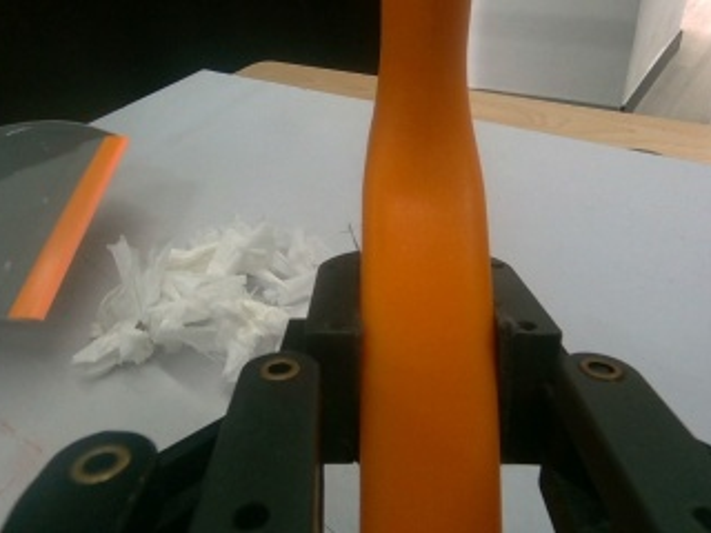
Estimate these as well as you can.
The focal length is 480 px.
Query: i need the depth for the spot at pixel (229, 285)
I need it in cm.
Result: About 26.5 centimetres.
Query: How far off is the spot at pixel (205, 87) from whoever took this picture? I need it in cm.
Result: Close to 59.4 centimetres.
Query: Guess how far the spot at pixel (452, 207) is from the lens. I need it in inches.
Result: Estimated at 3.4 inches.
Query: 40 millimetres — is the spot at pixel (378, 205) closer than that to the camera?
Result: no
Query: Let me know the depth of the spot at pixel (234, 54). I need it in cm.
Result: Maybe 91.3 centimetres.
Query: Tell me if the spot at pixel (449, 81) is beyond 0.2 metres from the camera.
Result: no
